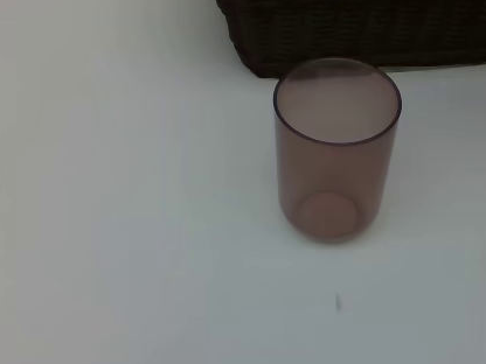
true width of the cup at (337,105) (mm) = 60
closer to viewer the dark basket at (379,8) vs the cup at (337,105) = cup
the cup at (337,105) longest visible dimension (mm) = 106
